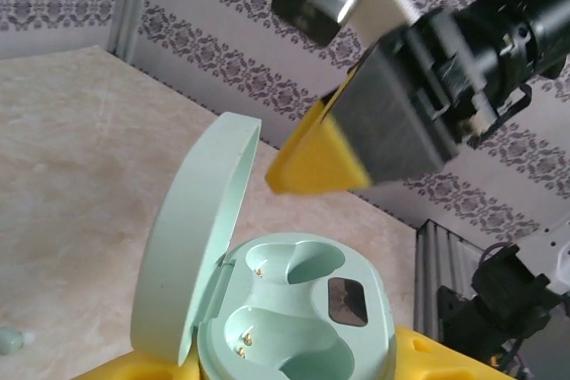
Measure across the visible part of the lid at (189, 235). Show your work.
Physical span ≈ 5.0 cm
Edges: (149, 353), (232, 114)
Span in the image = √((232 − 149)² + (353 − 114)²) = 253 px
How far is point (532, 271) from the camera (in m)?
0.437
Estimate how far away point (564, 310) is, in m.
0.722
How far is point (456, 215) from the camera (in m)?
0.784
